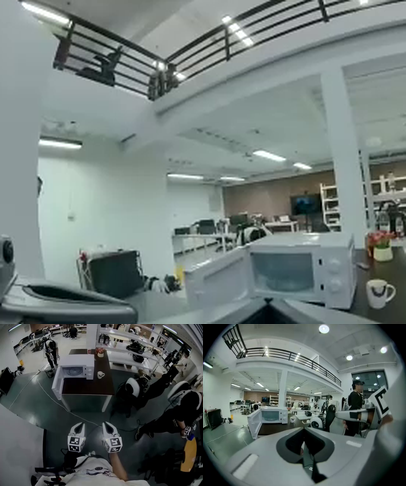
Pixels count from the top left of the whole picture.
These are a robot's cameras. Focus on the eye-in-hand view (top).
In this image, the depth of the microwave at pixel (303, 270) is roughly 72 centimeters.
The distance between the camera and the cup at pixel (380, 294) comes out to 48 centimeters.
Checking the spot at (377, 270) against the spot at (348, 107), the farther from the camera turns out to be the spot at (348, 107).
The camera sees the spot at (74, 99) at a depth of 260 centimeters.
Comparing how far the spot at (87, 131) and the spot at (161, 233) are from the camera, the farther is the spot at (161, 233).
The extra depth of the spot at (87, 124) over the spot at (349, 159) is 168 centimeters.
A string stretched from the cup at pixel (380, 294) to the microwave at pixel (303, 270) would measure 30 centimeters.
